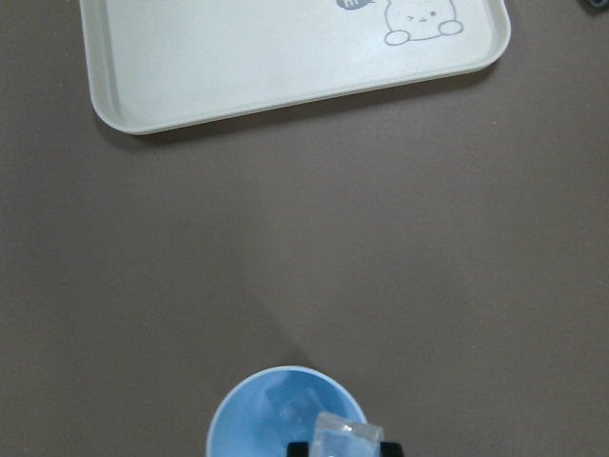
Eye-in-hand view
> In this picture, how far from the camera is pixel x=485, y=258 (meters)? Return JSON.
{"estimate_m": 0.30}
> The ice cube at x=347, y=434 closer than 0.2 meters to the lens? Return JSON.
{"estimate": true}
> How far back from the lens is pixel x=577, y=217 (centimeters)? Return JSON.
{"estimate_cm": 31}
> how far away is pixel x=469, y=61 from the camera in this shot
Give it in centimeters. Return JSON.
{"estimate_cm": 32}
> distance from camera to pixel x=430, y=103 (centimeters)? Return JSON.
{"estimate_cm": 32}
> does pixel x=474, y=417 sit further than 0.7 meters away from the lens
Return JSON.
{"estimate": false}
